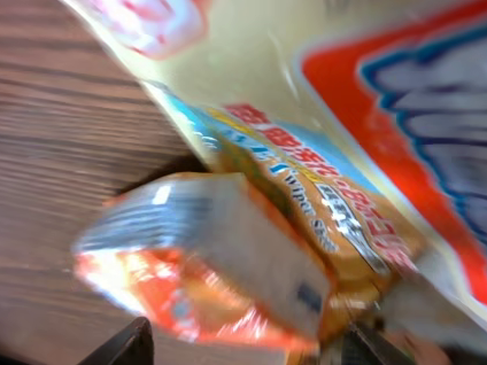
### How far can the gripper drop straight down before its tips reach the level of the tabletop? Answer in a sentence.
To bring its tips level with the tabletop, the hand must descend 42 millimeters.

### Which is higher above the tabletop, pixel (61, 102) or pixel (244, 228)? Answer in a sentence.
Of pixel (61, 102) and pixel (244, 228), pixel (244, 228) is higher.

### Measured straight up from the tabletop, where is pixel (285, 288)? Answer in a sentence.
Relative to the tabletop, the height of pixel (285, 288) is 28 millimeters.

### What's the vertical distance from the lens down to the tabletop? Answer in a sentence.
The camera is 86 millimeters above the tabletop.

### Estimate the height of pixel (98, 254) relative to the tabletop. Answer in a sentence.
Relative to the tabletop, the height of pixel (98, 254) is 29 millimeters.

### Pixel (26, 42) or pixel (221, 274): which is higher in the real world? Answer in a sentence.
The one that's higher is pixel (221, 274).

